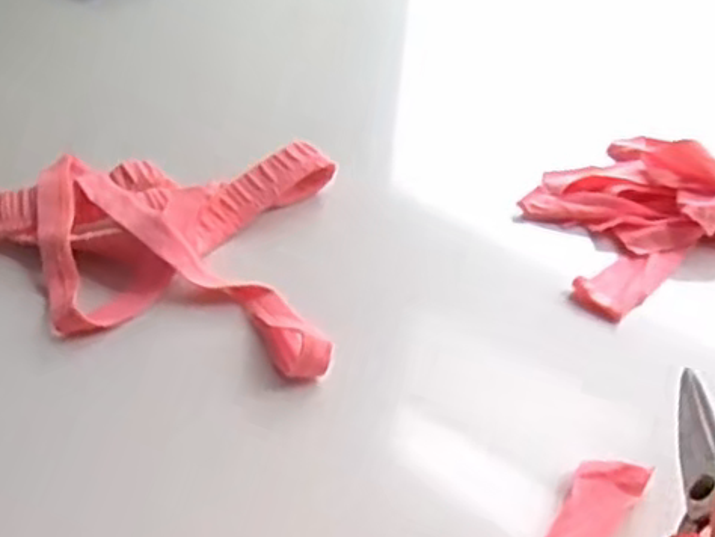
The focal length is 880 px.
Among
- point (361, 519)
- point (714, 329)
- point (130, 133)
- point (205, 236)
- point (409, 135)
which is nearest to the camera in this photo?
point (205, 236)

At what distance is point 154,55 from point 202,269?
665mm

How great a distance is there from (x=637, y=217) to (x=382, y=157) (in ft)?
2.89

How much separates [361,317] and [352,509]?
0.32 meters

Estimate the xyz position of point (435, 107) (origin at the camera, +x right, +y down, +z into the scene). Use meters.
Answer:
(0.110, -0.232, 1.289)

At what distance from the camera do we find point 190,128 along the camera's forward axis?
3.760 ft

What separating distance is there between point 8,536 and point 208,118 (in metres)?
0.67

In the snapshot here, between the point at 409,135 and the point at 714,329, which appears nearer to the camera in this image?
the point at 714,329

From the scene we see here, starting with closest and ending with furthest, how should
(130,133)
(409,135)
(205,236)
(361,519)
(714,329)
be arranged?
(205,236) < (130,133) < (714,329) < (409,135) < (361,519)

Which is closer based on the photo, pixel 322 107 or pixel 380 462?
pixel 322 107

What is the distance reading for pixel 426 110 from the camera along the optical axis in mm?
1290

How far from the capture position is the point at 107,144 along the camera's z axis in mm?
1042

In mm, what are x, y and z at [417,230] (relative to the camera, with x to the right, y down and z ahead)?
(90, -60, 1382)

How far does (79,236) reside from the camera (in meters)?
0.42

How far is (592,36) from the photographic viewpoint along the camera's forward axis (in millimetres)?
1195

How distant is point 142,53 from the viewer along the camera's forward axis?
1.00m

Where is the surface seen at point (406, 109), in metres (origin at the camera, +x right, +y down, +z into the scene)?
(0.069, -0.231, 1.289)

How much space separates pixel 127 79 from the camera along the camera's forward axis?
1008 millimetres

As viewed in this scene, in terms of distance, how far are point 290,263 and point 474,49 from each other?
423mm

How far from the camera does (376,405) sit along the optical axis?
4.763ft

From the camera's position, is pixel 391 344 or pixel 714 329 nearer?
pixel 714 329

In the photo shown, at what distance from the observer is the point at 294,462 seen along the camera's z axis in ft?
4.77

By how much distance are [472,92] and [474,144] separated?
0.08m
